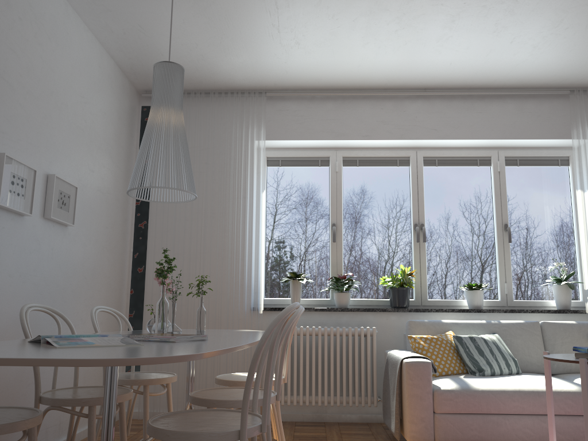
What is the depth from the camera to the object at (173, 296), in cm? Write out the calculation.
Opposite edges: (173, 273), (173, 333)
Real size across the view ≈ 28.1 cm
Size in the image = 333 − 273 = 60 px
Focal length ≈ 510 px
Depth = focal length × real size / size in the image = 510 × 28.1 / 60 = 238.8 cm
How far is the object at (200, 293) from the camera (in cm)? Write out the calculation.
Opposite edges: (206, 275), (196, 333)
Real size across the view ≈ 29.0 cm
Size in the image = √((206 − 196)² + (333 − 275)²) = 59 px
Depth = focal length × real size / size in the image = 510 × 29.0 / 59 = 250.7 cm
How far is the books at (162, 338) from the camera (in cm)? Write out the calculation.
Opposite edges: (128, 337), (207, 337)
Real size across the view ≈ 31.1 cm
Size in the image = 207 − 128 = 79 px
Depth = focal length × real size / size in the image = 510 × 31.1 / 79 = 200.8 cm
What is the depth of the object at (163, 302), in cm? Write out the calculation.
Opposite edges: (166, 274), (165, 332)
Real size across the view ≈ 29.8 cm
Size in the image = √((166 − 165)² + (332 − 274)²) = 58 px
Depth = focal length × real size / size in the image = 510 × 29.8 / 58 = 262.0 cm
